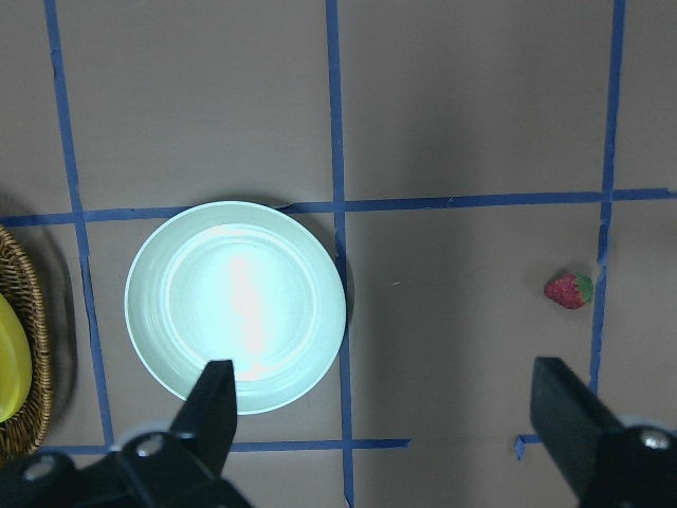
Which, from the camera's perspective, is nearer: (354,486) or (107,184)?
(107,184)

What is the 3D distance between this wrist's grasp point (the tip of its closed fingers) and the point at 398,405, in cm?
34.2

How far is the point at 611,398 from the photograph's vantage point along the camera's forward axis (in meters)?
0.48

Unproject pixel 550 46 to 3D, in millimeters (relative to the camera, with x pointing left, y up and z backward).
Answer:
(-172, 174, -416)

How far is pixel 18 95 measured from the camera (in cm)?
43.0

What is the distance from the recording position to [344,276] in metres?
0.46

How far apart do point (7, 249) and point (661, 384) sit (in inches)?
24.28

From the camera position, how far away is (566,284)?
1.417 feet

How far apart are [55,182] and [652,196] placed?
1.753ft

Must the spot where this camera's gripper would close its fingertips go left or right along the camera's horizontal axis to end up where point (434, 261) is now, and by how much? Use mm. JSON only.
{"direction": "right", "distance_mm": 68}

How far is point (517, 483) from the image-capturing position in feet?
1.62

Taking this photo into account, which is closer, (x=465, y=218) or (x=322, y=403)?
(x=465, y=218)

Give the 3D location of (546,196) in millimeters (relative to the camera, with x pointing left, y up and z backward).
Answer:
(-177, 50, -440)

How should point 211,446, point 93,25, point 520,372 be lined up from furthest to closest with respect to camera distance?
point 520,372, point 93,25, point 211,446

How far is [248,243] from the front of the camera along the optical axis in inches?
17.50

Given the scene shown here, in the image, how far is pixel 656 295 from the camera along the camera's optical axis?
457 mm

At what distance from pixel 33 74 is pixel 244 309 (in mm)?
275

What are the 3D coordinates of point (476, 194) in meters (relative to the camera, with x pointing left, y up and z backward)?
(-0.115, 0.052, -0.441)

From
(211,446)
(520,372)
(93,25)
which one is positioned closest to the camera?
(211,446)

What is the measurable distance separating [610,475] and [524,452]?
446 millimetres

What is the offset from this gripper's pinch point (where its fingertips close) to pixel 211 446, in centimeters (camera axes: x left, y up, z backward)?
(4.4, -0.8, 4.0)

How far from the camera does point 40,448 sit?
496 millimetres

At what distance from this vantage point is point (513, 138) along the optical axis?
1.414ft

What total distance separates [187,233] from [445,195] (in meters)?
0.23

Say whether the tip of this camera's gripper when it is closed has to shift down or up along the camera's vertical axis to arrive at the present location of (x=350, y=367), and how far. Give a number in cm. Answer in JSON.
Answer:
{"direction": "down", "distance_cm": 7.2}

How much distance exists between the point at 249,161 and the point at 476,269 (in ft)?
0.74
